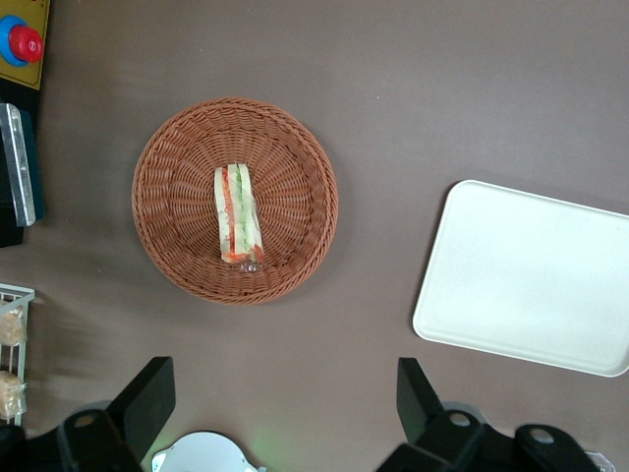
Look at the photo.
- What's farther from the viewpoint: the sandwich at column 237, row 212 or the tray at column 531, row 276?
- The tray sits farther back.
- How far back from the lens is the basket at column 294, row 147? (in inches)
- Approximately 21.9in.
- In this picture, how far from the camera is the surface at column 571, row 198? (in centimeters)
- It's 58.7cm away.
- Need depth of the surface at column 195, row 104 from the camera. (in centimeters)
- Maybe 51.7cm.
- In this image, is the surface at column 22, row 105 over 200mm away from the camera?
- yes
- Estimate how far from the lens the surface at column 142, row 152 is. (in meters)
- The depth is 0.527m.
